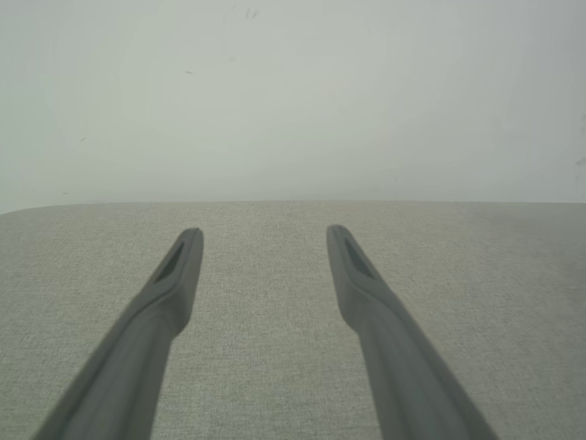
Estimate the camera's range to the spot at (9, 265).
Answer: 309 millimetres
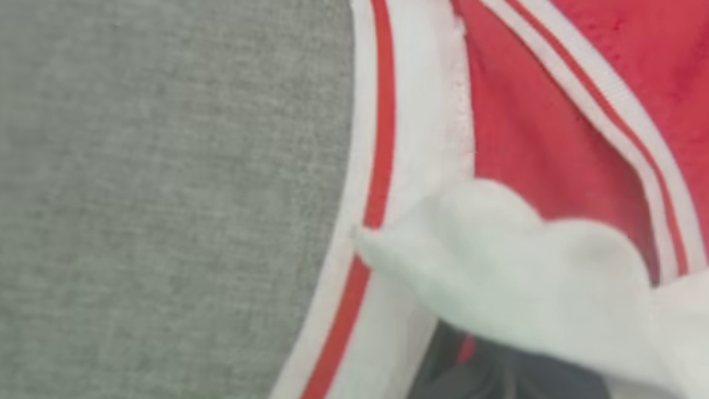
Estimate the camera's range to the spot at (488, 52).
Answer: 141 millimetres
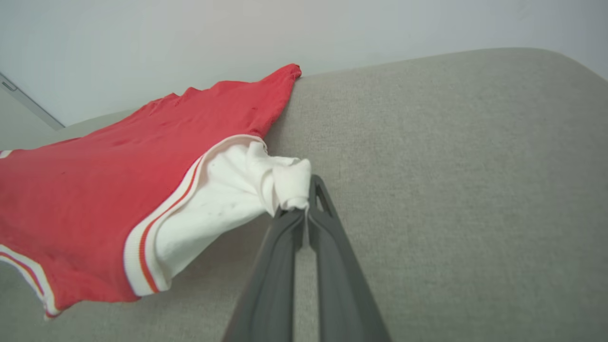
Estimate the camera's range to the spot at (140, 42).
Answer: 563 millimetres
